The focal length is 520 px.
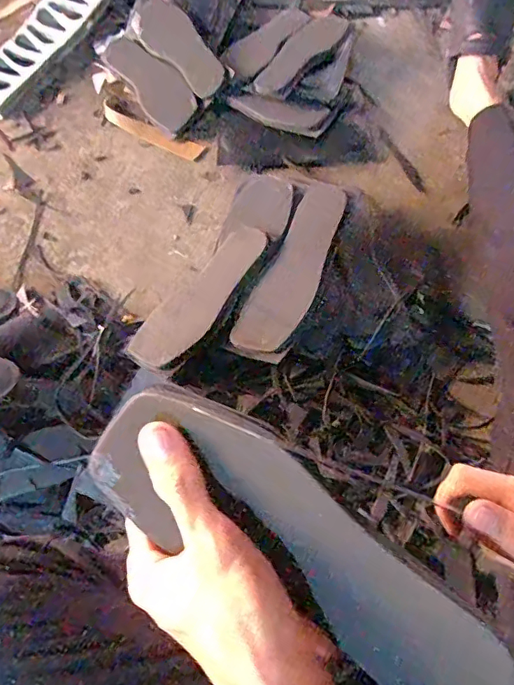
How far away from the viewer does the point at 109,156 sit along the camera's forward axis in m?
0.886

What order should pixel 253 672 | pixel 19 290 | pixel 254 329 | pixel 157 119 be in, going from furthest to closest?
pixel 157 119, pixel 19 290, pixel 254 329, pixel 253 672

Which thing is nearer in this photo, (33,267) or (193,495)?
(193,495)

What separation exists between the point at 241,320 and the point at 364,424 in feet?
0.704

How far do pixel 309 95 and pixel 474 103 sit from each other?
0.269 meters

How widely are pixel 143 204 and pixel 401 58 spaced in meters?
0.562

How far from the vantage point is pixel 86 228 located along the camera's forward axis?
2.762ft

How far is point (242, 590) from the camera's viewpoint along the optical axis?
23.9 cm

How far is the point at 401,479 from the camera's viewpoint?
656mm

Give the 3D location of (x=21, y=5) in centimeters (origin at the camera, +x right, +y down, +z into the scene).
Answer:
(-44.7, -64.4, 101.7)

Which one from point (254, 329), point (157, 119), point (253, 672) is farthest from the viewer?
point (157, 119)

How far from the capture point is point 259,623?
23.6 centimetres

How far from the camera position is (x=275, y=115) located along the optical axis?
2.794ft

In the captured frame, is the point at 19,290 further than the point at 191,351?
Yes

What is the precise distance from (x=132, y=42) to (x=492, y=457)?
2.955ft

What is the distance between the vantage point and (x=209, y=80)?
87.7 centimetres

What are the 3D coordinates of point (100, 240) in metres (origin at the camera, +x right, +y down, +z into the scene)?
(-0.245, -0.160, 0.832)

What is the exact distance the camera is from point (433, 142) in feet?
3.183

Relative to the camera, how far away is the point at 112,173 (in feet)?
2.867

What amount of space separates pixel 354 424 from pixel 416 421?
3.42 inches

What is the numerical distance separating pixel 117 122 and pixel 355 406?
0.627 m

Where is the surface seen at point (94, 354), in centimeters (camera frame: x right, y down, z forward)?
(-21.6, 1.5, 70.7)
